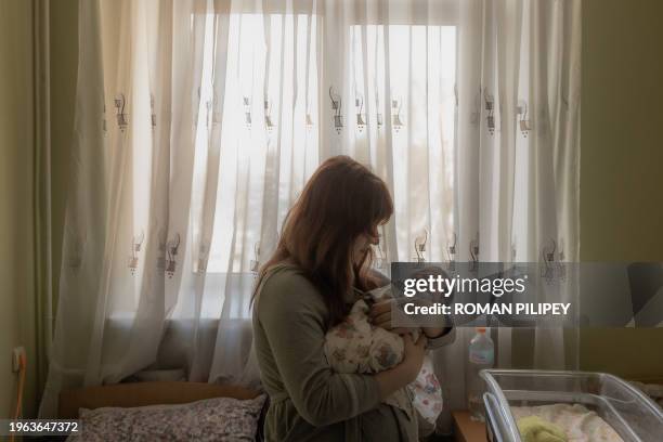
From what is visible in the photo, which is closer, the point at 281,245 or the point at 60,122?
the point at 281,245

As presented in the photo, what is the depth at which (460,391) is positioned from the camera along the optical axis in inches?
87.4

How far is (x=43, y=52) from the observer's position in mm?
2170

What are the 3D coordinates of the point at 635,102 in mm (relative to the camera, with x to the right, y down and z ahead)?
(1257, -491, 2303)

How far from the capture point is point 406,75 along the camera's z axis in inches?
86.7

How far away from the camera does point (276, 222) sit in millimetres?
2197

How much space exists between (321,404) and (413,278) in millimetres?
411

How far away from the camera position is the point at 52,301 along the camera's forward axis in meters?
2.24

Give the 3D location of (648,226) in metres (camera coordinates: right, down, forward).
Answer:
(1.32, 0.02, 2.31)

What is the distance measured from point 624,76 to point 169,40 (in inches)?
73.0

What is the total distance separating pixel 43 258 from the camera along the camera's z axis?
2.21 metres

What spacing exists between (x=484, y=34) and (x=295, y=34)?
741 mm

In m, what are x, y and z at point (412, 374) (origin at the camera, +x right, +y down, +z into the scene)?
(0.17, 0.32, 1.17)

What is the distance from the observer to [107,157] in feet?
7.28

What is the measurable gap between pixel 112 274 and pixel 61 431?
24.1 inches

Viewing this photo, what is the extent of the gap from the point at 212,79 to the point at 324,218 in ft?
4.15

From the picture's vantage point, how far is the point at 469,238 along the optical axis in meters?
2.19

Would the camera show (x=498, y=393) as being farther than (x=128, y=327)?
No

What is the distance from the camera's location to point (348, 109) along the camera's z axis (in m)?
2.19

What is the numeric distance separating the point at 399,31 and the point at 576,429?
5.11ft

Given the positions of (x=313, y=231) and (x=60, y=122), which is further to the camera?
(x=60, y=122)

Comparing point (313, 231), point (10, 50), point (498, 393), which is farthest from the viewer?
point (10, 50)

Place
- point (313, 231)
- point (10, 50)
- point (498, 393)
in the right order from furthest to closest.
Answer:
point (10, 50), point (498, 393), point (313, 231)
